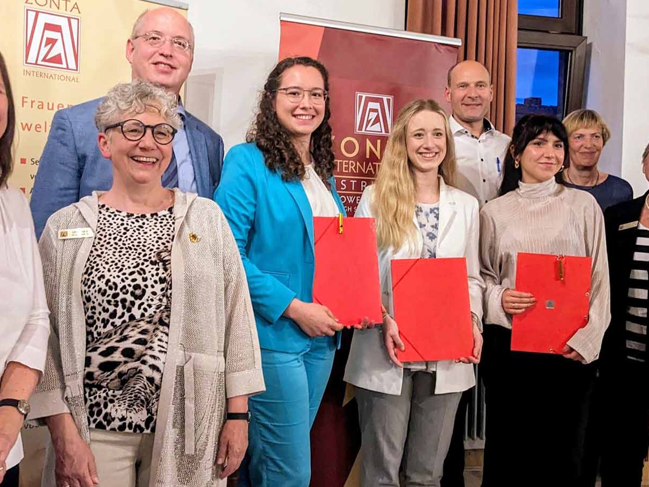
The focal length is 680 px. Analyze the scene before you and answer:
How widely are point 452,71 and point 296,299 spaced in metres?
1.61

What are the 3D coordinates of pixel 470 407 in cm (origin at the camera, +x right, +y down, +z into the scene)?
(82, 92, 381)

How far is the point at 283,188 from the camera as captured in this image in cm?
209

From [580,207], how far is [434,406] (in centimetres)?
84

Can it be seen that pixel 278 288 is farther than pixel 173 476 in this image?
Yes

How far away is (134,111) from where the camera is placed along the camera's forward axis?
63.8 inches

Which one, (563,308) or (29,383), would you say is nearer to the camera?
(29,383)

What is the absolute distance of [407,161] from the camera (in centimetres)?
240

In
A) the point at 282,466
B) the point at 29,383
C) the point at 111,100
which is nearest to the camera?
the point at 29,383

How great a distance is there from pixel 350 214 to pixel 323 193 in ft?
2.57

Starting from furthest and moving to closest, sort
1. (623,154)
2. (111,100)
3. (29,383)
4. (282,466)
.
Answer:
(623,154) > (282,466) > (111,100) > (29,383)

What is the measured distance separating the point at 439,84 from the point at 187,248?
195 centimetres

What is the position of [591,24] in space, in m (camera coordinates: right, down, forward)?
(1.66, -1.36, 4.31)

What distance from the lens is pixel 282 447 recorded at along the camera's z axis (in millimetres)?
1975

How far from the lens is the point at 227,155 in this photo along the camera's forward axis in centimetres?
216

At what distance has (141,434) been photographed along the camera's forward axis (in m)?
1.57

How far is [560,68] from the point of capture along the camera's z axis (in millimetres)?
4467

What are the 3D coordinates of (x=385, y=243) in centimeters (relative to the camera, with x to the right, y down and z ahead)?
(21, 0, 231)

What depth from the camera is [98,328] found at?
5.08 feet

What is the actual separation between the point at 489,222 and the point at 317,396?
2.89ft

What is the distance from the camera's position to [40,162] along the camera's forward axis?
2.15 m

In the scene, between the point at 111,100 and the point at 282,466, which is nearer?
the point at 111,100

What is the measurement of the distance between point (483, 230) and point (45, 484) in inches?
64.6
